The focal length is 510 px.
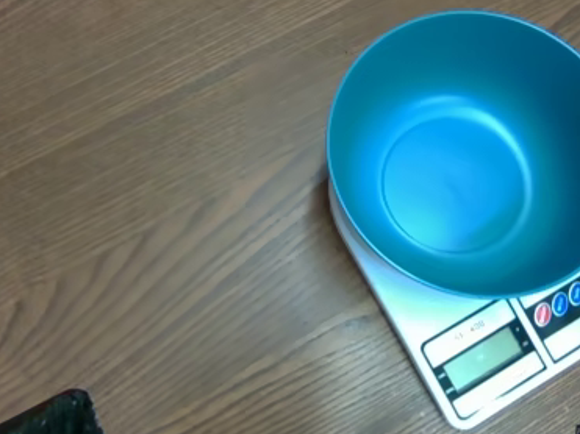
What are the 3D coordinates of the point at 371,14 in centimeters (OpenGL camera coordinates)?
(6.6, 16.3, -41.1)

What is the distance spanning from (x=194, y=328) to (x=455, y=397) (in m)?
0.177

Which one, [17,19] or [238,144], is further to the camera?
[17,19]

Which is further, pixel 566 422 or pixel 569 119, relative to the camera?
pixel 566 422

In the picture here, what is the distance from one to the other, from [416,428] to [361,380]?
0.155ft

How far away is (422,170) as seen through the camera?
1.082ft

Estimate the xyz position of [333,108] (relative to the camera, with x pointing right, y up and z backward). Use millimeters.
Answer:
(24, 58, -272)

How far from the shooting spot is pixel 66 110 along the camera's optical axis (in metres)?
0.401

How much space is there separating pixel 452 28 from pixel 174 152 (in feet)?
0.692

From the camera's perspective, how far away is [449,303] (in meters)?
0.319

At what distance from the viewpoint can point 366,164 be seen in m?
0.321

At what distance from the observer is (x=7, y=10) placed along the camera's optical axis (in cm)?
43.0

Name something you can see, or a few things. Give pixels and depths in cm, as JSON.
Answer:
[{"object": "white scale", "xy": [518, 348], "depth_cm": 31.3}, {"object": "empty blue bowl", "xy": [479, 153], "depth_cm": 33.0}]

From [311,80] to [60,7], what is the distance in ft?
0.684

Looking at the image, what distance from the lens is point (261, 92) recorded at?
39.6cm

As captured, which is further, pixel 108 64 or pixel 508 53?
pixel 108 64

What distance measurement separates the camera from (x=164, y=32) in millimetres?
416

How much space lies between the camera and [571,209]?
0.289 m
